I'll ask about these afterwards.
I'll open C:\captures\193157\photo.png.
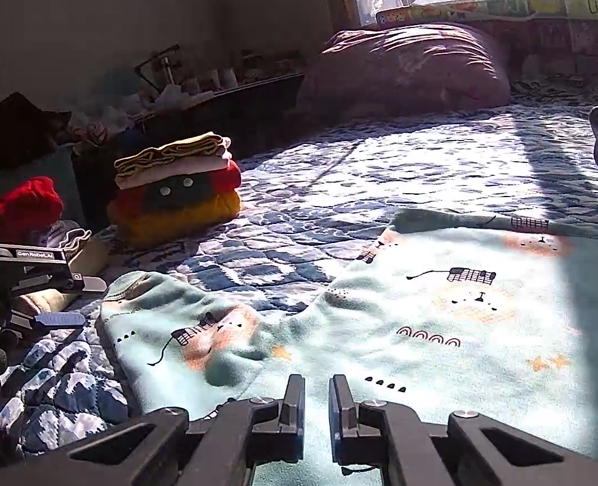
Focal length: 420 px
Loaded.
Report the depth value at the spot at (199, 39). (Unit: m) 2.043
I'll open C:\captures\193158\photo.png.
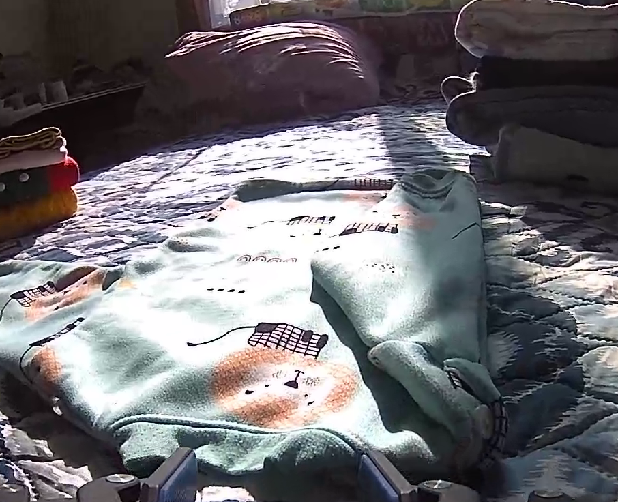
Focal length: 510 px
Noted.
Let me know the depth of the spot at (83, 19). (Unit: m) 2.060
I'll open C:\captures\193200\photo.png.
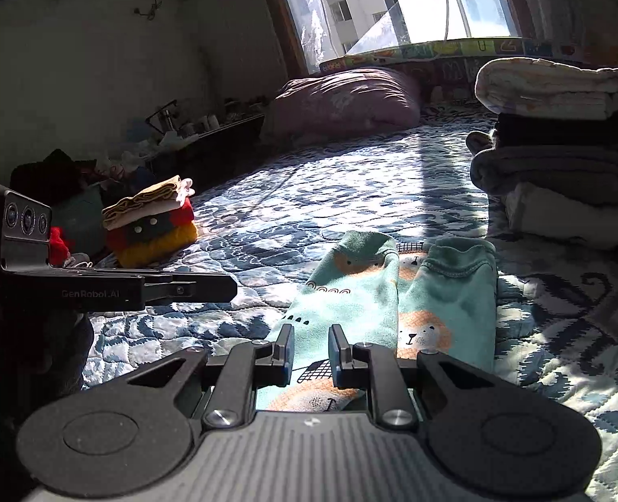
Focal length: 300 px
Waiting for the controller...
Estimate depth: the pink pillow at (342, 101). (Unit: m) 1.101
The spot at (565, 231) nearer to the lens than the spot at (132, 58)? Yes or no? Yes
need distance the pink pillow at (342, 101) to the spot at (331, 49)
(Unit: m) 0.722
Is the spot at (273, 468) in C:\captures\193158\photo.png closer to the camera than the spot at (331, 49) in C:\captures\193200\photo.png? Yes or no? Yes
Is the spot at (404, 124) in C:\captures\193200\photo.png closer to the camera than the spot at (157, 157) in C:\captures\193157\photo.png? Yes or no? No
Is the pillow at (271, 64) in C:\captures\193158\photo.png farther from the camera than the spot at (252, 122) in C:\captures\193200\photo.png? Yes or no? No
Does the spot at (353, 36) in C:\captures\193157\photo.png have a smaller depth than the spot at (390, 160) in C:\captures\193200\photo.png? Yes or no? No
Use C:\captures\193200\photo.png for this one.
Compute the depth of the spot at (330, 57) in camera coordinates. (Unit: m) 1.539
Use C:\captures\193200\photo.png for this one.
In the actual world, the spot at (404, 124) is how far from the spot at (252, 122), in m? 0.948
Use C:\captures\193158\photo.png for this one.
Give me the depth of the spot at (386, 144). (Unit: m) 0.804
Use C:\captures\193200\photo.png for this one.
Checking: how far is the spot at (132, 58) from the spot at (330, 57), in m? 1.309
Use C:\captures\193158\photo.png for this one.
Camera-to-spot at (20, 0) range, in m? 1.890
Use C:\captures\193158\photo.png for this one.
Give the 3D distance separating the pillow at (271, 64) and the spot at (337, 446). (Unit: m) 1.333
